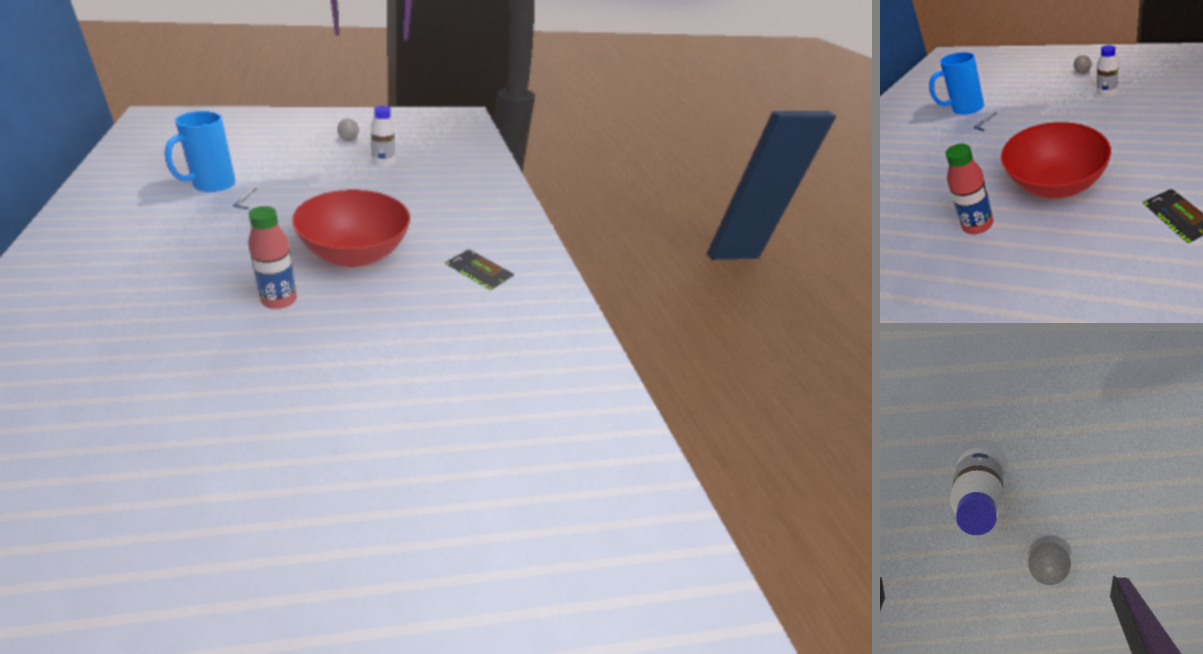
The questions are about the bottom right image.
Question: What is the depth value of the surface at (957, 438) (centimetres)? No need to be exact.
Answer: 36 cm.

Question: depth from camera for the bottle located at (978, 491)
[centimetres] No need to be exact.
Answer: 29 cm.

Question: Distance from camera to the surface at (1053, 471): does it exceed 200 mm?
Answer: Yes.

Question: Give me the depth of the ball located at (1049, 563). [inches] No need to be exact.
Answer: 15 in.

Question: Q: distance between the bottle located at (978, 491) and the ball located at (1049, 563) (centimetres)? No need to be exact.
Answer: 12 cm.

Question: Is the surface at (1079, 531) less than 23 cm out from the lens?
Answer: No.

